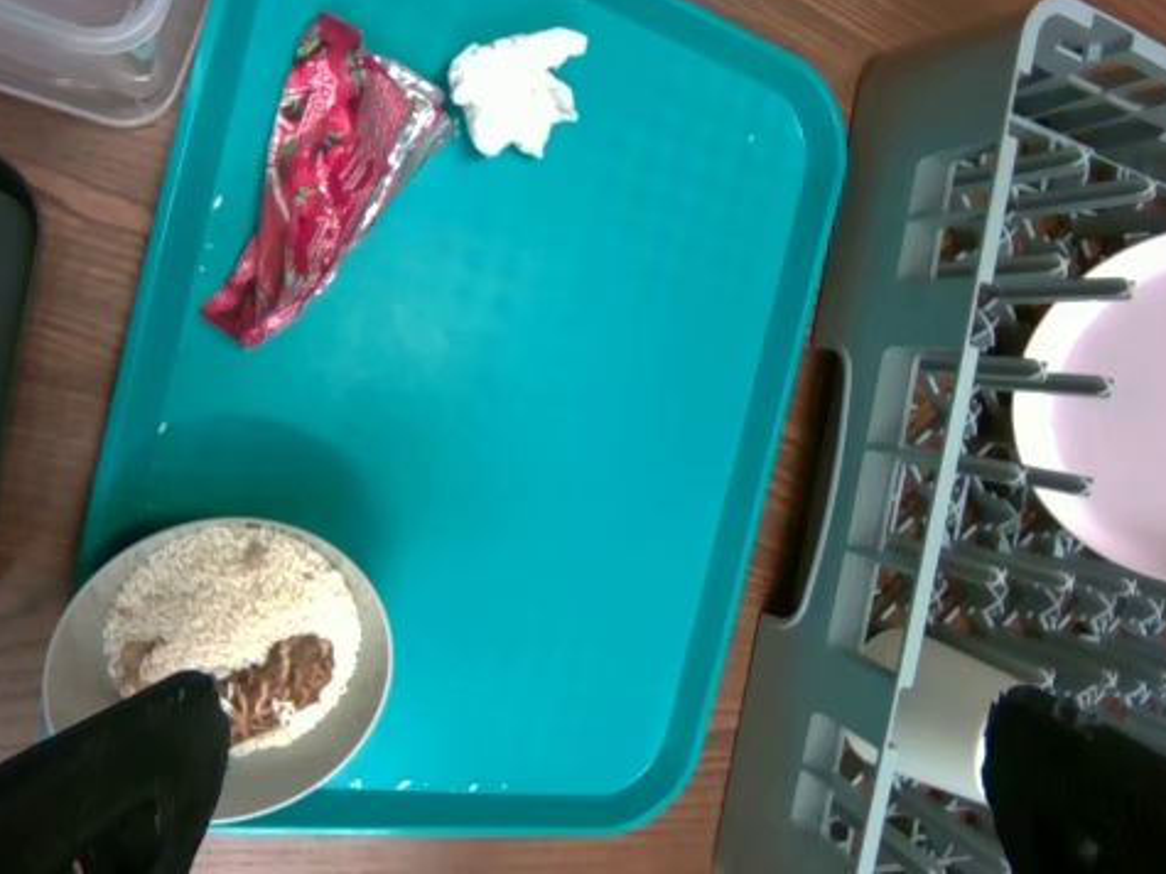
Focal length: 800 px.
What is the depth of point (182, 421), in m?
0.325
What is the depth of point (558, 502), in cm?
39.6
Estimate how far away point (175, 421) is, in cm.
32.4
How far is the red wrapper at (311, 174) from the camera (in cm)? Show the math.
True span ≈ 12.7 cm
Edge pixels: (207, 318), (393, 62)
Span in the image = √((393 - 207)² + (318 - 62)²) = 316 px
Distance from the camera = focal length · true span / span in the image = 800 · 12.7 / 316 = 32.2 cm
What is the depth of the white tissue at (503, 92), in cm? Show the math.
True span ≈ 4.9 cm
Edge pixels: (452, 92), (570, 92)
Span in the image = 570 - 452 = 118 px
Distance from the camera = focal length · true span / span in the image = 800 · 4.9 / 118 = 33.2 cm
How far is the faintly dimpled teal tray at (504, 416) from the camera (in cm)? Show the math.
True span ≈ 30.1 cm
Edge pixels: (130, 337), (764, 484)
Span in the image = √((764 - 130)² + (484 - 337)²) = 651 px
Distance from the camera = focal length · true span / span in the image = 800 · 30.1 / 651 = 37.0 cm
